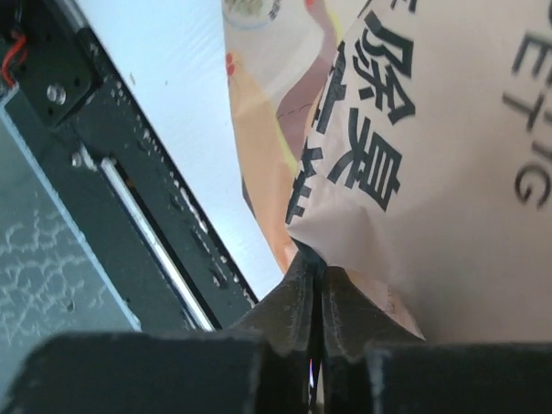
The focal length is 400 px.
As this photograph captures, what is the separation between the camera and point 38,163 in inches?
14.72

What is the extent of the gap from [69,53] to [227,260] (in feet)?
0.656

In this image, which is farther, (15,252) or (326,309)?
(15,252)

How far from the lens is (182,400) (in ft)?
0.103

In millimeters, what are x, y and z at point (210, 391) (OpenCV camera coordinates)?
(-5, 15, 31)

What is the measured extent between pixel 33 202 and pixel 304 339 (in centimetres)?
39.2

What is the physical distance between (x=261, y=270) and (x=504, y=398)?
0.280m

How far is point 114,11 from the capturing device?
0.308 metres

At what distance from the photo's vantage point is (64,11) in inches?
12.66

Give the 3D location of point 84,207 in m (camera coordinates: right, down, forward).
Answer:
(-0.165, 0.001, 0.363)

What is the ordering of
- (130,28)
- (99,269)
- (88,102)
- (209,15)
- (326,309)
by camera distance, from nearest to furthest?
(326,309) < (209,15) < (130,28) < (88,102) < (99,269)

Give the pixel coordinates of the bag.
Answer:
(516,175)

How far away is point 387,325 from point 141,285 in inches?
12.39

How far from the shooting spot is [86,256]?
14.86 inches

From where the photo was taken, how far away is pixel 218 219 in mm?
311

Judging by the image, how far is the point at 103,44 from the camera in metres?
0.319

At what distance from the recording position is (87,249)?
0.376m

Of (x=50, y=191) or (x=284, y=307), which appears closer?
(x=284, y=307)
